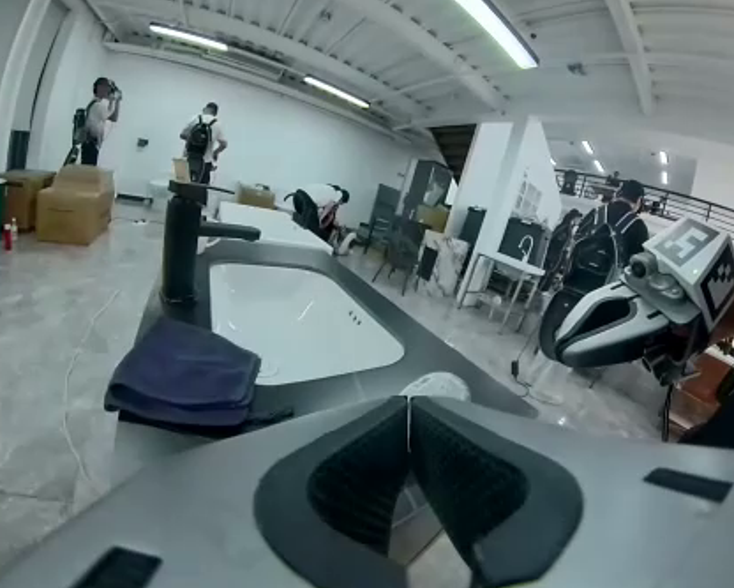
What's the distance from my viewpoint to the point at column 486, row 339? 2.506 m
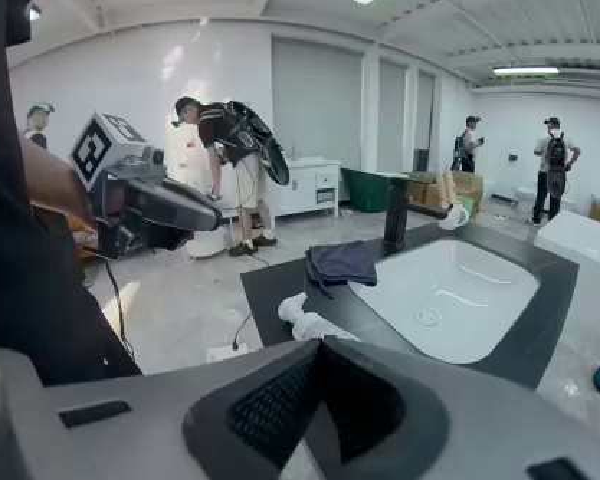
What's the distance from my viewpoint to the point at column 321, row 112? 2.994 m
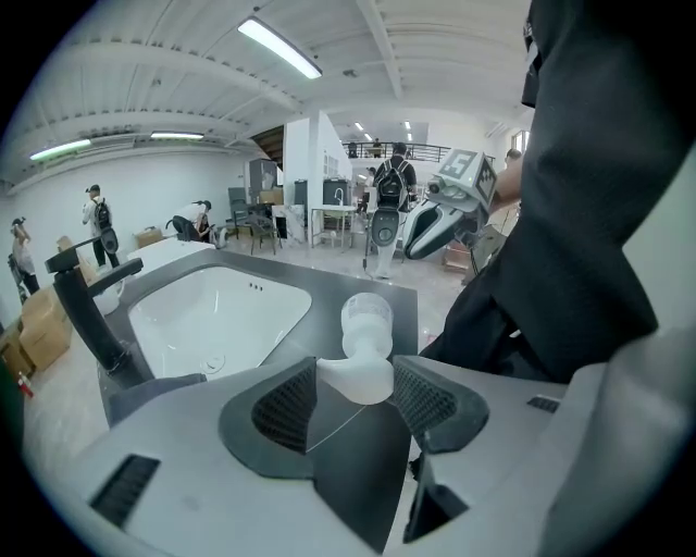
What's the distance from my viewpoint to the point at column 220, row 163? 3.217 m
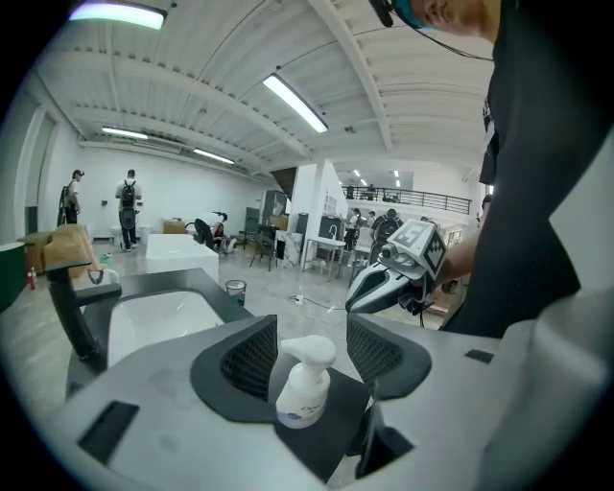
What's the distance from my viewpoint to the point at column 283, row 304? 1.849 m
